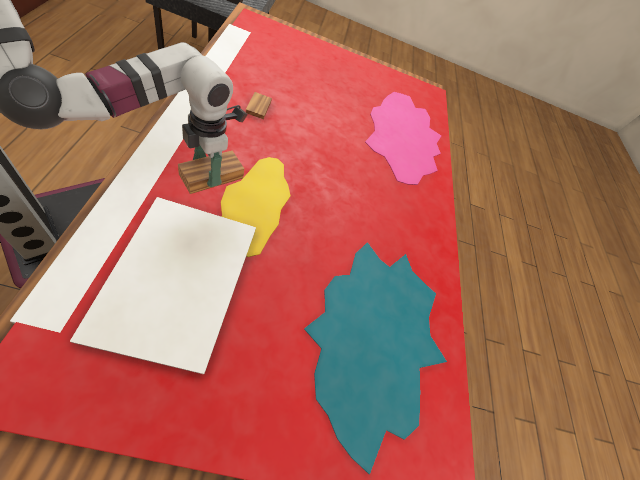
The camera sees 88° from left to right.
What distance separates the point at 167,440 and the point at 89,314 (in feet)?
0.92

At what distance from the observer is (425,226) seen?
3.405ft

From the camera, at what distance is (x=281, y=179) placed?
0.96 meters

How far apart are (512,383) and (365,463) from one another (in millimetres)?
1458

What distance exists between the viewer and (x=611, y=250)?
259.3cm

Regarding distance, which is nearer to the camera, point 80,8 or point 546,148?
point 80,8

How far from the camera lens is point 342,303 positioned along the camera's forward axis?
81.4 cm

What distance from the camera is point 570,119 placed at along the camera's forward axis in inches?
142.71

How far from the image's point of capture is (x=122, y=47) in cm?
218.7

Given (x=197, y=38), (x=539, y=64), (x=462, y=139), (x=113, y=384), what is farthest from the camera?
(x=539, y=64)

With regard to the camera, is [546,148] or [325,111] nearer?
[325,111]

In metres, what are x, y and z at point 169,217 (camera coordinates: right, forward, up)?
(-0.361, 0.790, 0.054)

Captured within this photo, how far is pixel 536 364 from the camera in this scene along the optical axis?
1.84m

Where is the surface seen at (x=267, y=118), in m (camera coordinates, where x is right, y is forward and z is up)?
(-0.173, 1.084, 0.400)

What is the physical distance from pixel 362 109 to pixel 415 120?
0.23 metres

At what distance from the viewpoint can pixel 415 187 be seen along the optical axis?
1119 mm

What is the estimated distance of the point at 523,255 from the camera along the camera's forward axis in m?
2.27

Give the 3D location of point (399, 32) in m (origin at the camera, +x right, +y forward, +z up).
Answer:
(0.811, 3.362, 2.118)

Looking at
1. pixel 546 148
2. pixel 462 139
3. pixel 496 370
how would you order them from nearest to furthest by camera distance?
pixel 496 370 → pixel 462 139 → pixel 546 148

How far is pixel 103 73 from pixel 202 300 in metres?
0.45

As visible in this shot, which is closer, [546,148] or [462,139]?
[462,139]

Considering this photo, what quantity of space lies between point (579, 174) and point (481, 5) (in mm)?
1815

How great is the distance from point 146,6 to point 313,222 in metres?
2.66
